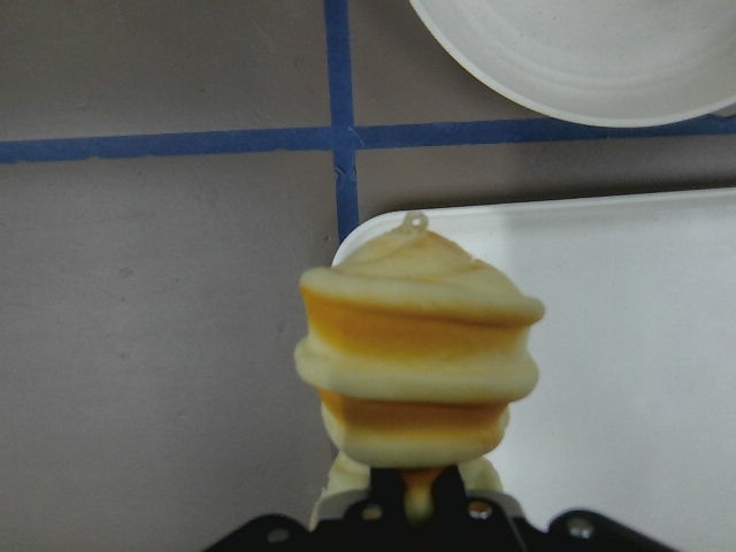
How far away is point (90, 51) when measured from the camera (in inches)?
9.11

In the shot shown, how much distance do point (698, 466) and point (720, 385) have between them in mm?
47

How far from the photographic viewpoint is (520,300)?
124 mm

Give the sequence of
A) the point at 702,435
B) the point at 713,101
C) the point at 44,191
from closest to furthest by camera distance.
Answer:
the point at 713,101 < the point at 44,191 < the point at 702,435

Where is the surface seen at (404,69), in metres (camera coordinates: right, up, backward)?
(0.014, 0.088, -0.228)

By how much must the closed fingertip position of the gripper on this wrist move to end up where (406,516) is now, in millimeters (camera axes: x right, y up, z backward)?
(-4, 3, 39)

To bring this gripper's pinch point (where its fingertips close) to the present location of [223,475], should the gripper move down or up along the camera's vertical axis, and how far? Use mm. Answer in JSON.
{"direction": "down", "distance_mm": 52}

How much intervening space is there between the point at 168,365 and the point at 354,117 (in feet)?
0.51

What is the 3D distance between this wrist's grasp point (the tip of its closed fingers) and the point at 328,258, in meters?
0.12

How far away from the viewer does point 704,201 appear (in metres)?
0.24

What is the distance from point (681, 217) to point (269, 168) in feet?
0.61

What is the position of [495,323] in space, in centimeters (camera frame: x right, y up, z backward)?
(2.8, -1.1, -11.9)

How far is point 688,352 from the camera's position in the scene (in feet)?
0.85

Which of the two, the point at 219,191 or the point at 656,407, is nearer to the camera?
the point at 219,191

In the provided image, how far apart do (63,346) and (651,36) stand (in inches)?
12.14

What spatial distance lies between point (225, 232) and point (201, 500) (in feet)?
0.51

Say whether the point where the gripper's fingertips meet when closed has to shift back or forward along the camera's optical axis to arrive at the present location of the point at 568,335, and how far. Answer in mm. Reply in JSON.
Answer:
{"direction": "forward", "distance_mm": 98}

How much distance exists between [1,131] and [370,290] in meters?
0.22

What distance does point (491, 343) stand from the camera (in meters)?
0.12

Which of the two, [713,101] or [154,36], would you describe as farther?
[154,36]

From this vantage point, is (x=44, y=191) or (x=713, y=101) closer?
(x=713, y=101)

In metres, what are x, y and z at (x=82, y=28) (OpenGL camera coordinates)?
(-0.124, 0.107, -0.229)

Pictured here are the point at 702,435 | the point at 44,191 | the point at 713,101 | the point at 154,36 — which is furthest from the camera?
the point at 702,435

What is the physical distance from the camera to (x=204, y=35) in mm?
228

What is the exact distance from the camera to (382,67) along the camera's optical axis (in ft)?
0.75

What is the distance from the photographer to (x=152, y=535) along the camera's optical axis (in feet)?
1.01

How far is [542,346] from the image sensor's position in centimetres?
26.1
